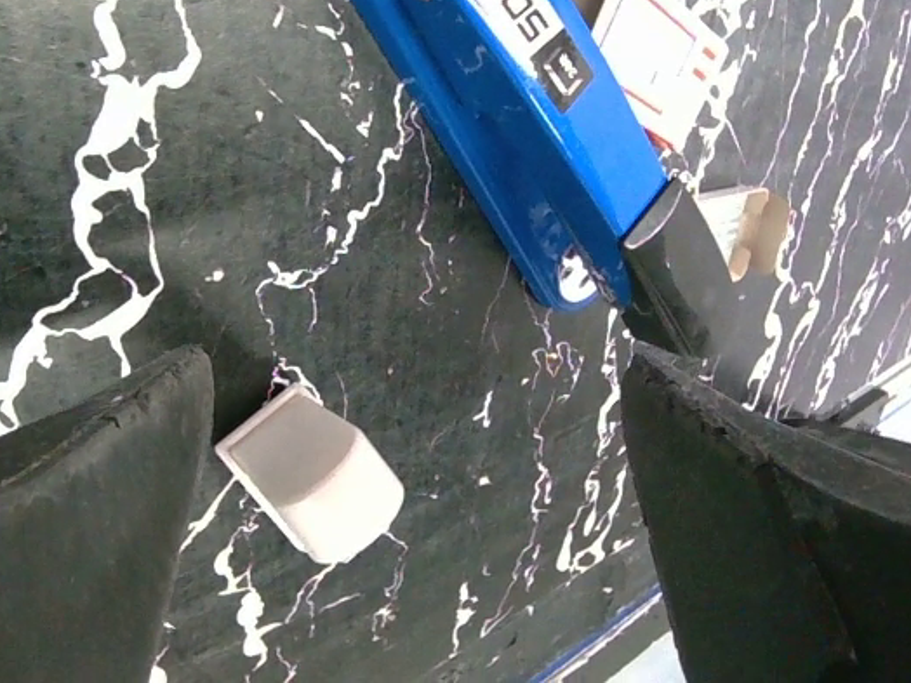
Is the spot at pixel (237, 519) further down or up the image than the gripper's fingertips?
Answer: down
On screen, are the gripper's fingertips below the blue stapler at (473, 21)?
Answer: yes
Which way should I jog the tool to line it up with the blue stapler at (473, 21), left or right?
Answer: right
